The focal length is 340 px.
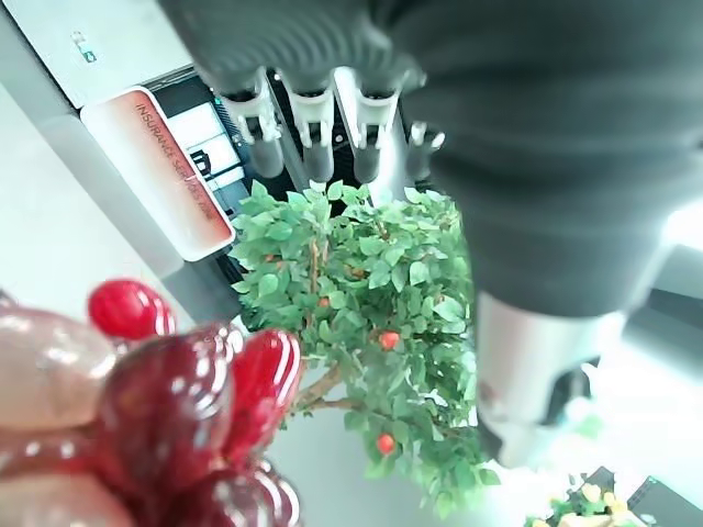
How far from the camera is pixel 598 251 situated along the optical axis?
72 millimetres

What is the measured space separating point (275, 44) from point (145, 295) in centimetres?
6.4

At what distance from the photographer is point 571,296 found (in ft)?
0.26

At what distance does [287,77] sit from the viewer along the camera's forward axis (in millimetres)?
127

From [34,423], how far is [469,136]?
86 millimetres

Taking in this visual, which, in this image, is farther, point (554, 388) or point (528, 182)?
point (554, 388)

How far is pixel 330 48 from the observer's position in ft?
0.25

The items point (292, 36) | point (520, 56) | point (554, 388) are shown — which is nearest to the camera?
point (520, 56)

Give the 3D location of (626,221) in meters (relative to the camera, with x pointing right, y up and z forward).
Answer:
(0.054, 0.013, 0.070)

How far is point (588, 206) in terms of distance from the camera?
0.07 m

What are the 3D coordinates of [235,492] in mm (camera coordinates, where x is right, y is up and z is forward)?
(-21, -35, 58)

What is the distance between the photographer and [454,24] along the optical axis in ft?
0.18

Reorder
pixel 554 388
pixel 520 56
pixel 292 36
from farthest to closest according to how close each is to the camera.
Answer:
1. pixel 554 388
2. pixel 292 36
3. pixel 520 56

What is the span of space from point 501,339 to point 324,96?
0.428ft

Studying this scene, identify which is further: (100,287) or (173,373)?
(100,287)

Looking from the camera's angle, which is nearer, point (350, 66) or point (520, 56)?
point (520, 56)

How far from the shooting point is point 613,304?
80 mm

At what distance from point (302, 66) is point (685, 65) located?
0.224ft

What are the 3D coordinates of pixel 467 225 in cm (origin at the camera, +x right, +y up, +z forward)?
(2.5, 1.3, 8.0)

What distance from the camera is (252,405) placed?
0.07m

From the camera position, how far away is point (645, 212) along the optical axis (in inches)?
2.83

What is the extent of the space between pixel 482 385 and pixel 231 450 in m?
0.09

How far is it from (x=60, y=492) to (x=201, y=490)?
1.9 cm
